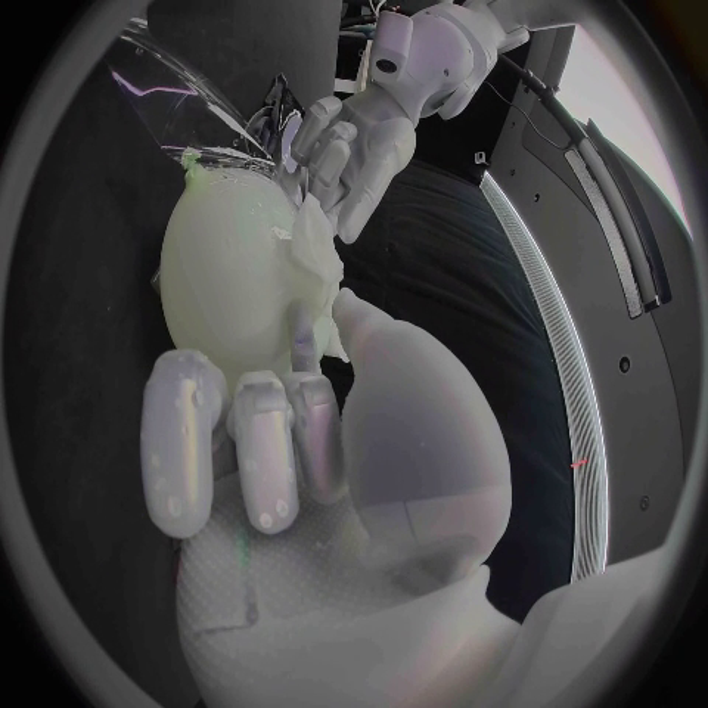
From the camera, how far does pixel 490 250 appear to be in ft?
4.14

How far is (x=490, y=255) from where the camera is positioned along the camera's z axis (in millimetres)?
1224

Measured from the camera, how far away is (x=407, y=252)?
3.354 ft

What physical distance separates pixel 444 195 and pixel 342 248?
4.214 ft

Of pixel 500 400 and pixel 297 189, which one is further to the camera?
pixel 500 400

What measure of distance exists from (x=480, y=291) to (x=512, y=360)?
38.2 cm

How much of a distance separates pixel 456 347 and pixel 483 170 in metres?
2.46

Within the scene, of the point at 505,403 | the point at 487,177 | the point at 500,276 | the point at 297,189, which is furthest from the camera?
the point at 487,177

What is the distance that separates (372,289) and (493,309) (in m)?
0.77

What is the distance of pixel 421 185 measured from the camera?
4.770ft

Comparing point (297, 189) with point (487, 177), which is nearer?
point (297, 189)

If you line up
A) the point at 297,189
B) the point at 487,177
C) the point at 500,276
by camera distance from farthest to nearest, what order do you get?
the point at 487,177 → the point at 500,276 → the point at 297,189

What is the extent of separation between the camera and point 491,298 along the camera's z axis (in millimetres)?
1031

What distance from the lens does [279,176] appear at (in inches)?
10.24

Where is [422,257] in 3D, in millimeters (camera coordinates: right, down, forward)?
(419, -437, 1030)

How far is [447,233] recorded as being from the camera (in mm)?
1195

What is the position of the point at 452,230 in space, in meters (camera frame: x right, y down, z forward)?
(0.753, -0.717, 1.228)

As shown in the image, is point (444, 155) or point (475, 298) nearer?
point (475, 298)

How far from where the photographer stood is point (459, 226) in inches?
50.57

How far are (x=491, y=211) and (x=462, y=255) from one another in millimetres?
1228

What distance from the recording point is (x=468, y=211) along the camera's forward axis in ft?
4.77

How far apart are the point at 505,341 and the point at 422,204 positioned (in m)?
0.99

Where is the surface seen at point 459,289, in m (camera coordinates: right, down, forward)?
(0.621, -0.287, 0.991)
